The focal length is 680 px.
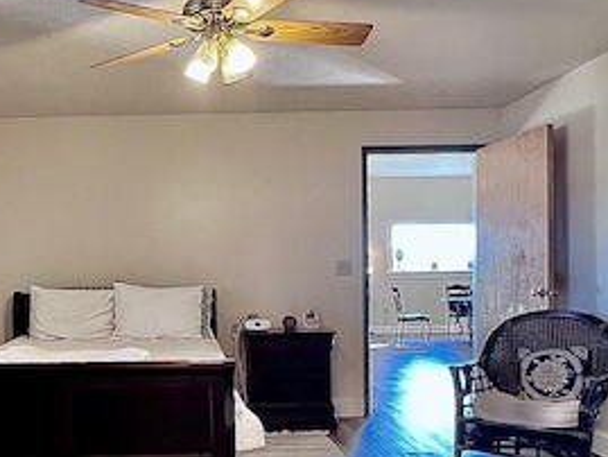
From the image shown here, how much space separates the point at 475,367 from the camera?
13.2ft

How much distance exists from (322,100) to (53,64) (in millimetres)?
2031

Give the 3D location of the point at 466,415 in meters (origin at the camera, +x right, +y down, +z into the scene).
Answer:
(0.85, 1.03, 3.84)

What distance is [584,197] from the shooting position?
4618mm

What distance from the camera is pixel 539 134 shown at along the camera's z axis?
4.61m

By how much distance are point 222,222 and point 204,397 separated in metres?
2.47

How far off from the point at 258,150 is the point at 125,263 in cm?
138

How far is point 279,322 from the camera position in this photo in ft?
17.7

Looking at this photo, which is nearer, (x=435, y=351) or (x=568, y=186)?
(x=568, y=186)

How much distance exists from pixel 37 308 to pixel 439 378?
437 centimetres

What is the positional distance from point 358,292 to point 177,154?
181cm

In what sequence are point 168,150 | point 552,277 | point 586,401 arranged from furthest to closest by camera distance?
1. point 168,150
2. point 552,277
3. point 586,401

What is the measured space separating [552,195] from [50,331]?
11.2 ft

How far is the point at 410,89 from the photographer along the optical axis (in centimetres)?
503

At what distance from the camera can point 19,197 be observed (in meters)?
5.09

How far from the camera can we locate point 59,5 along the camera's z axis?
3.07 metres

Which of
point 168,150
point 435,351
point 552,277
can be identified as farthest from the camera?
point 435,351

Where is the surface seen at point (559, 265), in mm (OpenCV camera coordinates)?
(1613, 272, 4817)

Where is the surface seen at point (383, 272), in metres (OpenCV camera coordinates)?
(1.18, 0.75, 11.30)

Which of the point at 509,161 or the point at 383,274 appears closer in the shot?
the point at 509,161

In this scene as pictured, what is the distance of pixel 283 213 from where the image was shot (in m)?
5.47

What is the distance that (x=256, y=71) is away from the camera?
4.32m

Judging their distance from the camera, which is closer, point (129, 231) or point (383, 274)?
point (129, 231)
